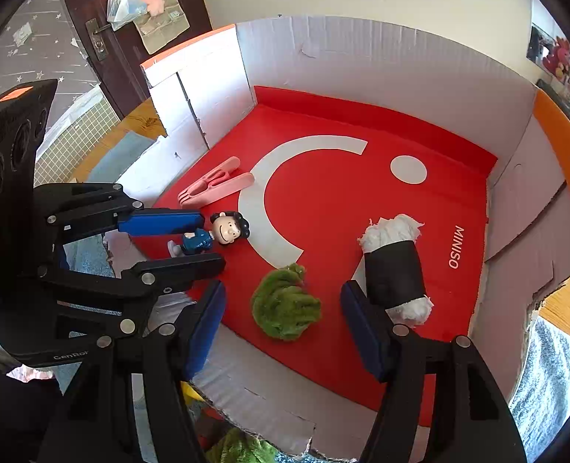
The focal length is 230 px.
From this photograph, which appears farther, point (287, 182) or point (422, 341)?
point (287, 182)

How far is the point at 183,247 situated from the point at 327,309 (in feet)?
0.303

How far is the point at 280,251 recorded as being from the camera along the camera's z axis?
0.469 feet

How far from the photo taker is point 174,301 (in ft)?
0.420

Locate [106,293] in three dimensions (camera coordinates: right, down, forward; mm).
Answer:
(-77, 27, 73)

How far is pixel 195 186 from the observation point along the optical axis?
0.168 m

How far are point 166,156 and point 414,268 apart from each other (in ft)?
0.677

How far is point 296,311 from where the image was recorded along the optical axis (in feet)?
0.318

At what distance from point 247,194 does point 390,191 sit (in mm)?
108

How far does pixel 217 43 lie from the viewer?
15.3 cm

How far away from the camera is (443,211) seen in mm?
138

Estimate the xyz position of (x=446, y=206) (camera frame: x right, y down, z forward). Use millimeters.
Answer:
(121, -18, 139)

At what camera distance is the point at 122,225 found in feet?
0.377

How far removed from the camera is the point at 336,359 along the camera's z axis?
10.4 cm

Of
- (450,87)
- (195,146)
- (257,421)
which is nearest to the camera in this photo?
(257,421)

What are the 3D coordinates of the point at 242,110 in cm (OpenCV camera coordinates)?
(-4.7, -13.3, 22.4)

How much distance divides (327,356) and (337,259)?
0.058 metres

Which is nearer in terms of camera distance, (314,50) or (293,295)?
(293,295)

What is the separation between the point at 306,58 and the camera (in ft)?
0.533

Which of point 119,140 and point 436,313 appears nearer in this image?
point 436,313

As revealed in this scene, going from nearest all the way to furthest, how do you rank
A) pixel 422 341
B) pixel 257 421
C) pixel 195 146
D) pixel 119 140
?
1. pixel 422 341
2. pixel 257 421
3. pixel 195 146
4. pixel 119 140

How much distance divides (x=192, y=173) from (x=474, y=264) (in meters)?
0.241

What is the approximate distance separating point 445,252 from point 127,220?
0.202 meters
